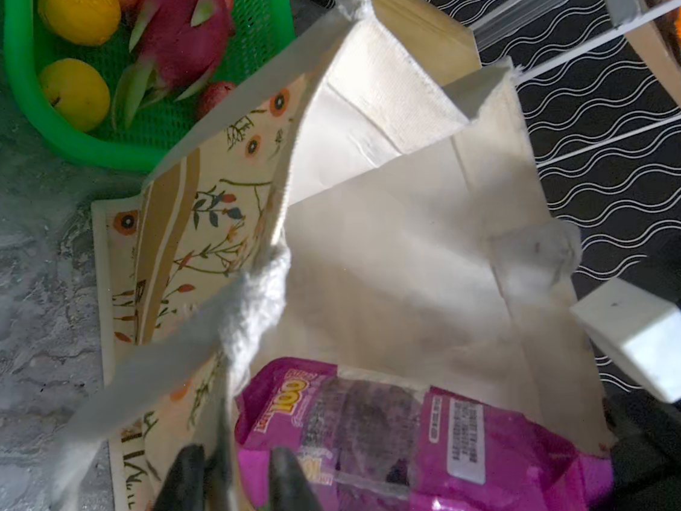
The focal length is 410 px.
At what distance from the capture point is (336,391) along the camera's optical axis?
21.2cm

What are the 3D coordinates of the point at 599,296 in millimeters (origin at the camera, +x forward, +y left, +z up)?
(180, -92, -14)

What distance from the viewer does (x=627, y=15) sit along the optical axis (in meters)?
0.259

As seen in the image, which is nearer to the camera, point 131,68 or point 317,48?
point 317,48

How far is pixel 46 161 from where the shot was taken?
289 mm

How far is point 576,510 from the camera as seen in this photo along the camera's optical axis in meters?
0.188

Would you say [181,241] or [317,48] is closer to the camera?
[317,48]

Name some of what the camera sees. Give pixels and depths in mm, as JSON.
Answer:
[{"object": "cream canvas tote", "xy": [393, 252], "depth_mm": 268}]

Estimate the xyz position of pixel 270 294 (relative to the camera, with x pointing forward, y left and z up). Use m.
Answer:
(0.092, 0.017, -0.008)

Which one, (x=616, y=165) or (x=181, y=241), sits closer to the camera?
(x=181, y=241)

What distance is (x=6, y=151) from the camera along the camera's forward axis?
267 millimetres

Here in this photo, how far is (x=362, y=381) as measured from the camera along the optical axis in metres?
0.217

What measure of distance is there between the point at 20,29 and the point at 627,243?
0.835m

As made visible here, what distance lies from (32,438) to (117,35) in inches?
13.06

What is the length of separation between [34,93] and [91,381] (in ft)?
0.676

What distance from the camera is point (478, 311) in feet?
0.835

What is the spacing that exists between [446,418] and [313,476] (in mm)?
64

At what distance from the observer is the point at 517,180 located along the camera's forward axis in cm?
22.7
